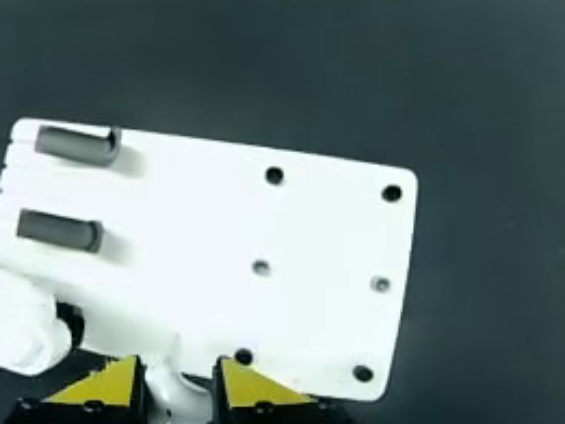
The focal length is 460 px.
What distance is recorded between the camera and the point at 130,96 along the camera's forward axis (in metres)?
0.315

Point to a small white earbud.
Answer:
(174, 405)

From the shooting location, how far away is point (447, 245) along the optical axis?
0.314 metres

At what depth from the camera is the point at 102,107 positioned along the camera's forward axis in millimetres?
313

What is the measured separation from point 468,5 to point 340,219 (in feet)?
0.723

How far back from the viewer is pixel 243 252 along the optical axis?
0.977 ft

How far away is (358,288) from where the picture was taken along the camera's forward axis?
29.9 cm

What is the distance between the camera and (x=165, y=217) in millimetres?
298

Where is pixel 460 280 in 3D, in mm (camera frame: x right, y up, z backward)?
(130, -49, -311)

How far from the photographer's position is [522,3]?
0.346 m

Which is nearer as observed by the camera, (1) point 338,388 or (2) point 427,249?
(1) point 338,388

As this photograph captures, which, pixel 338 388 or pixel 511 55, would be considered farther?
pixel 511 55

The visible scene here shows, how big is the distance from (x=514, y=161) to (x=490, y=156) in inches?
0.90

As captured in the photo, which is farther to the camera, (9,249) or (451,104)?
(451,104)

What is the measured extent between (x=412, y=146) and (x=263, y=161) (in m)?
0.110

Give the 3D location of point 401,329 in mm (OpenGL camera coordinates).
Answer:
(85, -81, -304)

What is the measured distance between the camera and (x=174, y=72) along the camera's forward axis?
0.320m

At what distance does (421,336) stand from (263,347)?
11.1 centimetres
